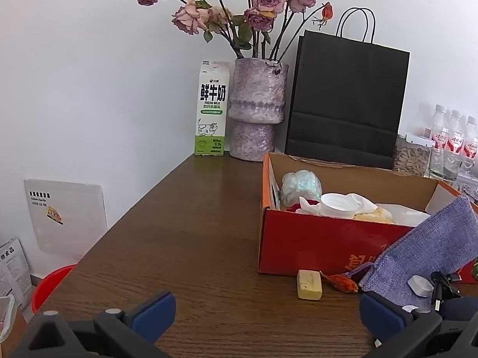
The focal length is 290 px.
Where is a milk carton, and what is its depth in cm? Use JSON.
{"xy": [211, 109], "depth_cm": 62.9}
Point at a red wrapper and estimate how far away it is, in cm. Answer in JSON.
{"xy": [342, 283], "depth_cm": 27.0}
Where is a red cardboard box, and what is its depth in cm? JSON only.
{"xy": [309, 242], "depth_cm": 26.5}
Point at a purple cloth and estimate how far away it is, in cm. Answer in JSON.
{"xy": [437, 250], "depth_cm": 26.4}
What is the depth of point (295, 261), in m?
0.276
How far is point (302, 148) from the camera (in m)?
0.643
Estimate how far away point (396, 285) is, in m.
0.271
